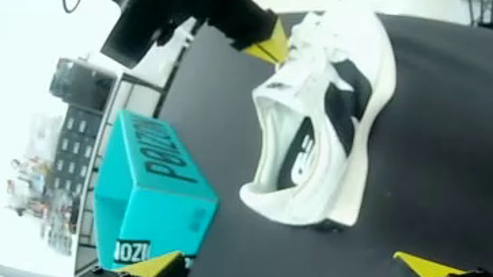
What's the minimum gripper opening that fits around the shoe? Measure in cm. 13.0
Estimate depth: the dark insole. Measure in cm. 31.7
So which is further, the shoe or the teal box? teal box
